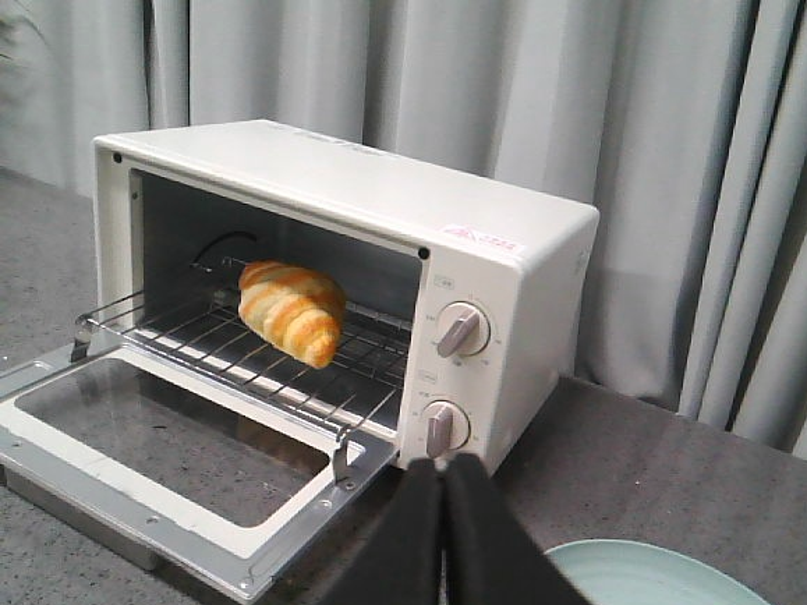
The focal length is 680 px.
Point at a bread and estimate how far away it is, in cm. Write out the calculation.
Location: (293, 305)
Endpoints: (277, 347), (301, 268)
Span in the image = √((301 - 277)² + (347 - 268)²) = 83 px
Actual span ≈ 6.9 cm
Depth = focal length × actual span / span in the image = 680 × 6.9 / 83 = 56.5 cm
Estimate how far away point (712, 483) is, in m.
0.611
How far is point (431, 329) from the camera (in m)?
0.467
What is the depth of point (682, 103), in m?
0.651
